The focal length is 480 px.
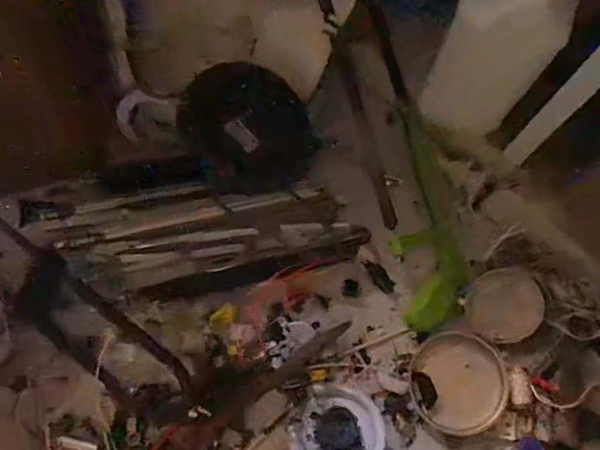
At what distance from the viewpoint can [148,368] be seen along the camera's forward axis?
1.815ft

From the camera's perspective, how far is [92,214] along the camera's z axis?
0.606 metres

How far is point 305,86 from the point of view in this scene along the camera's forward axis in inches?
23.83

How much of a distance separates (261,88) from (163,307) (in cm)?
29.5

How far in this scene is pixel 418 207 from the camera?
61.7 cm

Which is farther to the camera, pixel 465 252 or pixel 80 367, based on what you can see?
pixel 465 252

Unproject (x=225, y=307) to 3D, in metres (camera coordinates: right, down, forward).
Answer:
(-0.089, 0.098, 0.578)

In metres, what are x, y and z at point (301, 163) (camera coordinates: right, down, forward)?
(0.001, -0.081, 0.627)

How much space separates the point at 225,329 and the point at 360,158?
27.1cm

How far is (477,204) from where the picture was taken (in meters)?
0.603

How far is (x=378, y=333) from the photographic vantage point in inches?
23.05

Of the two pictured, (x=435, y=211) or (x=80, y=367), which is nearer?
(x=80, y=367)

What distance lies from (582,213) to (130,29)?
22.46 inches

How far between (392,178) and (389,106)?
0.298 feet

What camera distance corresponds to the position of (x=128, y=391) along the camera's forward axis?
545 millimetres

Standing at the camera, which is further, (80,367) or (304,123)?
(304,123)

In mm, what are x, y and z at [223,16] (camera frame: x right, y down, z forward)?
(-91, -251, 580)

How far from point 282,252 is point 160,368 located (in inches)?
7.76

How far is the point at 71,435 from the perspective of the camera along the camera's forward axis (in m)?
0.524

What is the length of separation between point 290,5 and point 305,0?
0.057 feet

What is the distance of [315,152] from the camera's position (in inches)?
24.56
